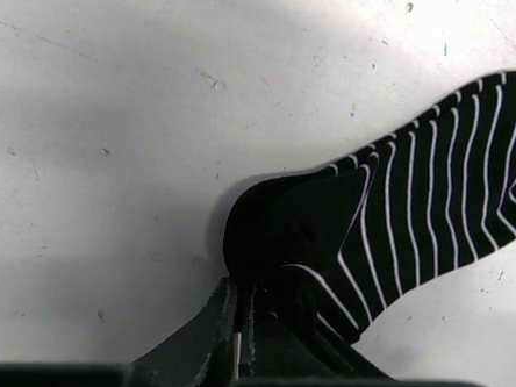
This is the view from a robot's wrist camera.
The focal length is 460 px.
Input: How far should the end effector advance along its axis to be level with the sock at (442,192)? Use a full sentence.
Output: To be level with the sock at (442,192), the gripper must still advance 6.0 centimetres.
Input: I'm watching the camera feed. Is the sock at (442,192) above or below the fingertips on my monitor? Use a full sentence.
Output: The sock at (442,192) appears above the fingertips in the picture.
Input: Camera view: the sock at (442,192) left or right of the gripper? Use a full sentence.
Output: In this image, the sock at (442,192) sits on the gripper's right.
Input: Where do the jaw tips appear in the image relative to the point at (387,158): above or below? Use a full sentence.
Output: In the image, the jaw tips are below the point at (387,158).
